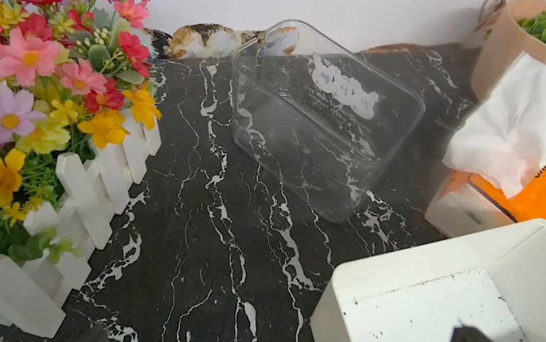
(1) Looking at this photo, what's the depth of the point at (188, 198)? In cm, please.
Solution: 37.8 cm
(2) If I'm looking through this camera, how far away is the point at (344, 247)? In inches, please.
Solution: 14.5 in
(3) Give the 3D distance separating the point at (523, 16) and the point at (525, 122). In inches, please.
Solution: 8.9 in
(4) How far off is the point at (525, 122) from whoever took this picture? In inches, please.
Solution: 13.5 in
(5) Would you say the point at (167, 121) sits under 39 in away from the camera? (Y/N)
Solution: Y
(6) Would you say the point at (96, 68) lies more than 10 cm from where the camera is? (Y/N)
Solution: Y
